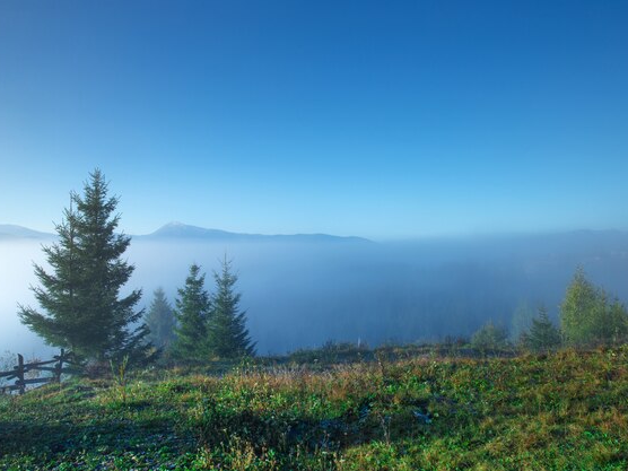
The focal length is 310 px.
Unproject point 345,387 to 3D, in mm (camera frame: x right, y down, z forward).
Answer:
(875, 4251, 8580)

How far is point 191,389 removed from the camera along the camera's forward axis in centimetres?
1049

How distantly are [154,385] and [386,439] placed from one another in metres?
9.49

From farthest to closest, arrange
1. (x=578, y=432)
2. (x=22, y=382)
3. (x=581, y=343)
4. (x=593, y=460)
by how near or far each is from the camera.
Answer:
1. (x=22, y=382)
2. (x=581, y=343)
3. (x=578, y=432)
4. (x=593, y=460)

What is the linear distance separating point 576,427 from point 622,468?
129 cm

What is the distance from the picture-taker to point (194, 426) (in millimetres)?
7050

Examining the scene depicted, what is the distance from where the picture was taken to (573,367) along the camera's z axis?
900 cm

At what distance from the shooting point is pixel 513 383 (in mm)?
8276

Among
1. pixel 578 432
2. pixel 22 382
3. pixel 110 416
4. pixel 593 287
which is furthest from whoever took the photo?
pixel 593 287

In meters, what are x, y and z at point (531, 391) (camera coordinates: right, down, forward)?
(5.44, 3.91, 7.57)

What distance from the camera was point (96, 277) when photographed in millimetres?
21167

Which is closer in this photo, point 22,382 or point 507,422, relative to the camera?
point 507,422

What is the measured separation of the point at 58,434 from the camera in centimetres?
743

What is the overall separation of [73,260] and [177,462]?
66.4 ft

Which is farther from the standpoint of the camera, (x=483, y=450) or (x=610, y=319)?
(x=610, y=319)

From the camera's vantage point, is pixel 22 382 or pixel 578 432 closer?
pixel 578 432

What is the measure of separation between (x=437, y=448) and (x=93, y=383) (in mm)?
15979

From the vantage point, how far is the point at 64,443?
696 centimetres

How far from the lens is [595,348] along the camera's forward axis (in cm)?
1114

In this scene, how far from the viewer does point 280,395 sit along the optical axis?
337 inches

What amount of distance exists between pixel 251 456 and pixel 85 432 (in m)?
4.70

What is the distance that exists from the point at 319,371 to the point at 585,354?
9797mm

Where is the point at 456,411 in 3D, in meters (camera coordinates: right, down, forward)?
(3.34, 4.11, 7.11)
